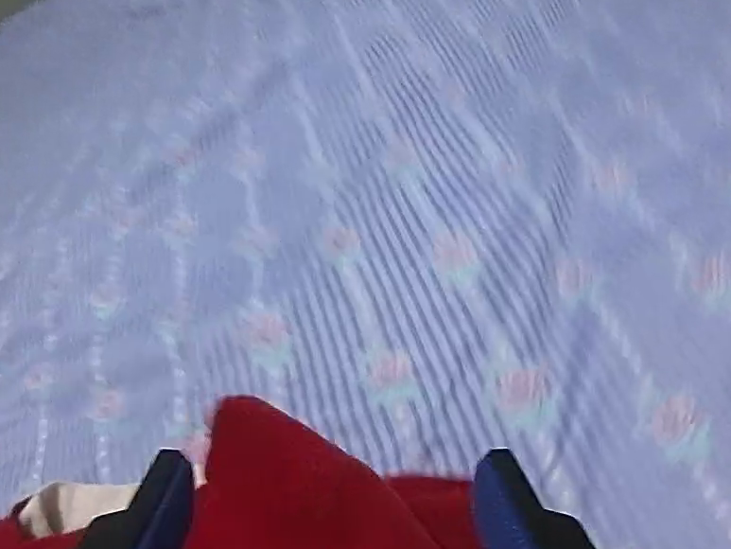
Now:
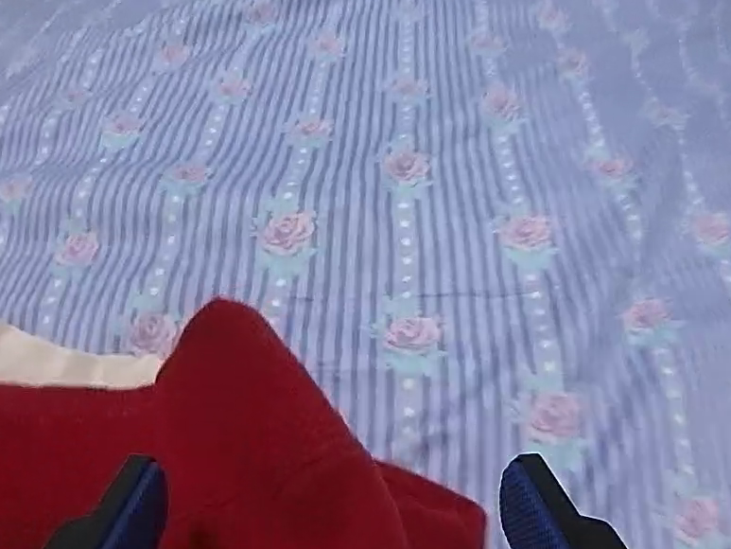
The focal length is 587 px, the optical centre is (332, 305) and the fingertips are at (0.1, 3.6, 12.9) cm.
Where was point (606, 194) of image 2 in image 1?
[510, 192]
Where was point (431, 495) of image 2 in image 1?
[435, 486]
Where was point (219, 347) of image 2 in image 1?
[235, 435]
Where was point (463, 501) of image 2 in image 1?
[466, 482]
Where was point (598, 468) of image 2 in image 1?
[570, 414]
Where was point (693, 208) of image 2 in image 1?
[589, 167]
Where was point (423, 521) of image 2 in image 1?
[438, 512]
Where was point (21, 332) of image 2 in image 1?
[88, 486]
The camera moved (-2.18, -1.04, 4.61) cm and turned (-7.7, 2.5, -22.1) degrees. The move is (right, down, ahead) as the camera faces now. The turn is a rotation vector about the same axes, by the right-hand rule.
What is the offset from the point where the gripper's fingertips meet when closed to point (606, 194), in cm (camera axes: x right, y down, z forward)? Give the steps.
Same point in image 1: (510, 192)
Lens distortion: too large to triangulate
Depth ≈ 24.9 cm
Right of the camera ≈ 12.8 cm
Down from the camera ≈ -5.2 cm
From the fingertips = (right, down, depth) - fingertips = (12.8, -5.2, 24.9) - (0.1, 3.6, 12.9) = (12.7, -8.8, 12.0) cm
Between the fingers? no
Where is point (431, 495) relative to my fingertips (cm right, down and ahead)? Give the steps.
Same point in image 1: (435, 486)
Lens distortion: small
Without the rotation = (435, 486) rotated by (7.7, -2.5, 22.1) degrees = (348, 423)
Shift in x = 348 - 431 = -83 px
Pixels from centre = 348 - 332 = 16 px
Depth = (focal length * move right - pixels from centre * move ahead) / shift = (587 * (-2.18) - 16 * 4.61) / (-83) = (-1279.66 - 73.76) / (-83) = -1353.42 / (-83) = 16.3 cm
Right of the camera ≈ 2.9 cm
Down from the camera ≈ 5.5 cm
From the fingertips = (right, down, depth) - fingertips = (2.9, 5.5, 16.3) - (0.1, 3.6, 12.9) = (2.8, 1.9, 3.4) cm
Between the fingers? no
